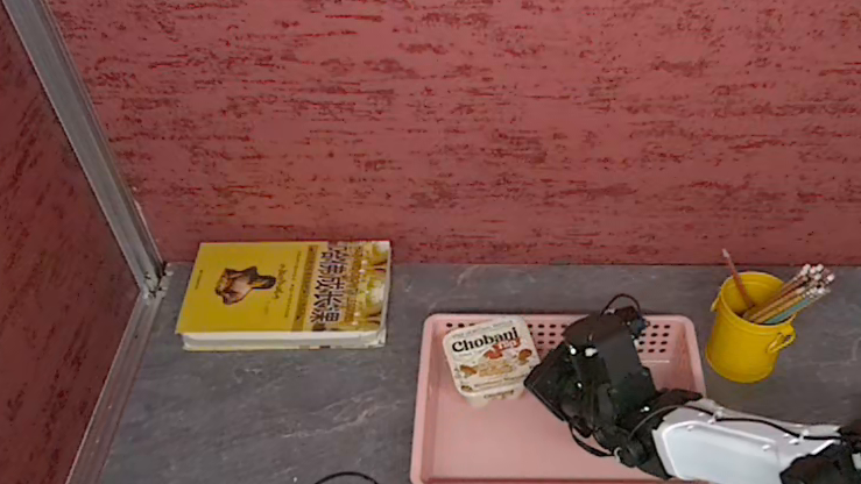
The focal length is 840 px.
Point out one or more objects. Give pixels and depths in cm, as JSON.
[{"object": "yellow book", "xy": [235, 296], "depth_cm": 115.0}, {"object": "bundle of coloured pencils", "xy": [809, 284], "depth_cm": 99.2}, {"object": "yellow metal pencil cup", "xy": [742, 348], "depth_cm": 106.1}]
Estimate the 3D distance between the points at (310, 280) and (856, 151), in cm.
75.5
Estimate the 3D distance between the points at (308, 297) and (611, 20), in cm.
53.0
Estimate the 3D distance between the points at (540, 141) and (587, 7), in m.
0.190
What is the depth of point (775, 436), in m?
0.637
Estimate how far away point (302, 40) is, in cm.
98.2
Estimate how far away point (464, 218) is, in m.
1.197
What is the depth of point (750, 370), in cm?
109.5
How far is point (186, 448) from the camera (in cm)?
103.9
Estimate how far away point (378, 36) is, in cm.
97.7
